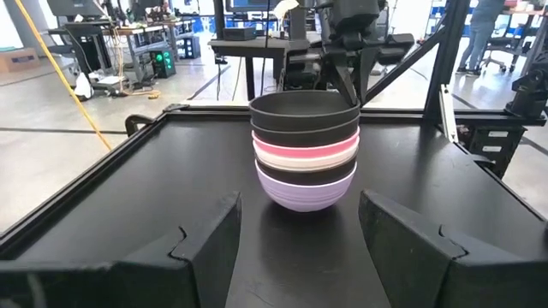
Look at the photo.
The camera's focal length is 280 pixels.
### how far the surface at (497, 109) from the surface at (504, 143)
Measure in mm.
103 mm

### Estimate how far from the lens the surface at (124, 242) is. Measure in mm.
385 mm

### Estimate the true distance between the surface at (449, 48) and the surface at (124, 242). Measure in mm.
777 mm

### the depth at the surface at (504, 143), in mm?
736 mm

